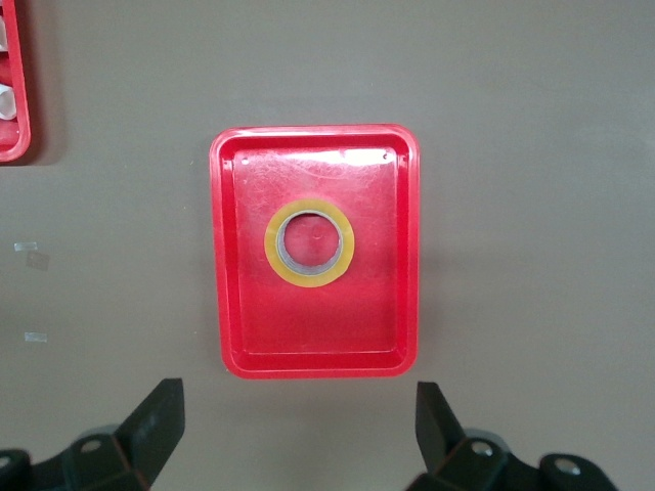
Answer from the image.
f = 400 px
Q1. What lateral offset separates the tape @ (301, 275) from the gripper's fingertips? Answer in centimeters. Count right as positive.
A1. -2.2

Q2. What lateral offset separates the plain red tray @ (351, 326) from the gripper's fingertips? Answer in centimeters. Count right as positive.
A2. +4.4

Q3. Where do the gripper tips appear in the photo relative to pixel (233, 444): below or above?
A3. above

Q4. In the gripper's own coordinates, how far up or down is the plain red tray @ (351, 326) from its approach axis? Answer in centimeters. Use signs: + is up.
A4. -9.7

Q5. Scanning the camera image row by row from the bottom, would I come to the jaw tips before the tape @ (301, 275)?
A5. yes

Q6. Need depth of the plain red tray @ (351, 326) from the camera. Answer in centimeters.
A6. 55.6

